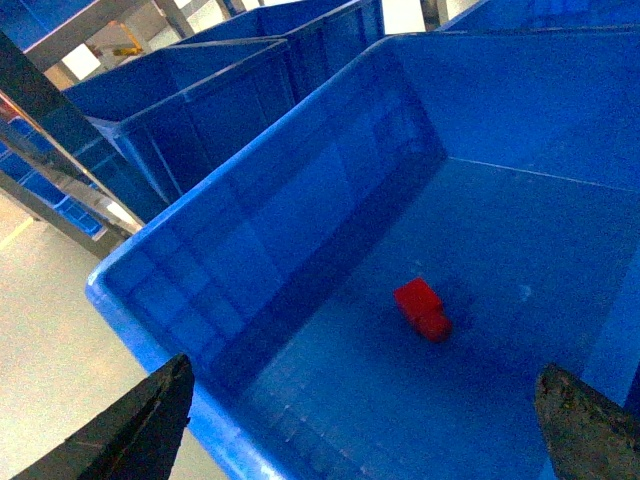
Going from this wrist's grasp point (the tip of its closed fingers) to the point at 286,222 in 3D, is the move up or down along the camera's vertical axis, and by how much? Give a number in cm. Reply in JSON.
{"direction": "up", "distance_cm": 5.3}

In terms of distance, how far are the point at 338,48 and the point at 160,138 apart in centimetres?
40.6

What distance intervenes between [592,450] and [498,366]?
0.919 feet

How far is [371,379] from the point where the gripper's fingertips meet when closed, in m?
0.276

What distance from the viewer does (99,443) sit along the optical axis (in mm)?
69

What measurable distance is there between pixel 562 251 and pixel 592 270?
1.28 inches

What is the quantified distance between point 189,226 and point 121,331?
0.112m

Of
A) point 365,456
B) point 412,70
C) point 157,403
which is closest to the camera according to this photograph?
point 157,403

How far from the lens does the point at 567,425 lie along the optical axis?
0.085 m

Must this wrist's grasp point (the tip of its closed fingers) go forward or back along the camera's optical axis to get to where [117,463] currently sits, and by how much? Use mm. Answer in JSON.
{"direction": "back", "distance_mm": 34}

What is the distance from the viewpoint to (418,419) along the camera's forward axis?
12.79 inches

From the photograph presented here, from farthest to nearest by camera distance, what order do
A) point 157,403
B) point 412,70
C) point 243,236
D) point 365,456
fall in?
point 412,70 → point 243,236 → point 365,456 → point 157,403

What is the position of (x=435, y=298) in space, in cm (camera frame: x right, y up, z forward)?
(10.3, -4.5, 37.3)

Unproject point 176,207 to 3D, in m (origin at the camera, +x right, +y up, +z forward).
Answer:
(-0.126, 0.036, 0.342)

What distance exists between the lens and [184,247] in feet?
1.160

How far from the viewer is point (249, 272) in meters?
0.421

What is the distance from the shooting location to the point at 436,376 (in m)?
0.344

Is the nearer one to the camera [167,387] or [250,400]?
[167,387]

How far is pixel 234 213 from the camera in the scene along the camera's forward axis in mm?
384

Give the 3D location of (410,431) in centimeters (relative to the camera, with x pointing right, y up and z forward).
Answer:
(6.9, -14.6, 32.1)

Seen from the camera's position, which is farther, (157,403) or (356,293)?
(356,293)

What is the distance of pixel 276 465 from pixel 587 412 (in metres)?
0.135

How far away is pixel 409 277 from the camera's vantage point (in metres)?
0.426

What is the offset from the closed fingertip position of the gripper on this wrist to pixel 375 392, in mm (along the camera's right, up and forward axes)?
(36, -102, 249)

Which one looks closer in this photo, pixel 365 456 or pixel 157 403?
pixel 157 403

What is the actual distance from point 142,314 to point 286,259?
171mm

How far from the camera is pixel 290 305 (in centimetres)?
43.9
